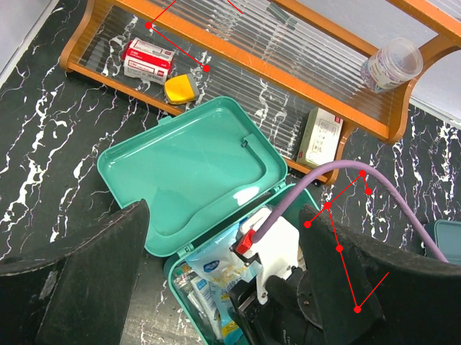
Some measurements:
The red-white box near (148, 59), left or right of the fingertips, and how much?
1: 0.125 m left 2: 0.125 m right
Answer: 1: 0.125 m left
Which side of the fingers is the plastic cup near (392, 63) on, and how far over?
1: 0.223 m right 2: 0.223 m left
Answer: 1: 0.223 m right
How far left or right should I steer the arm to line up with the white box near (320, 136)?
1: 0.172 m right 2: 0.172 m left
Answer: 1: 0.172 m right
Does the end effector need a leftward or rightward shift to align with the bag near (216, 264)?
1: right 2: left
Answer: 2: left
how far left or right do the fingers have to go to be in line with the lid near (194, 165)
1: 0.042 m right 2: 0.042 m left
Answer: 2: 0.042 m left
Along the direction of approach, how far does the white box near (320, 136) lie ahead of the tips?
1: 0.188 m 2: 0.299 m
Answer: 2: 0.299 m
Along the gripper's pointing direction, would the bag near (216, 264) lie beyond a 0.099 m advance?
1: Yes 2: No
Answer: 2: No
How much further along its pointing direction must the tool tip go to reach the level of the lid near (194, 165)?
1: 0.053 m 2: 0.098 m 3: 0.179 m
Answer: 3: 0.179 m
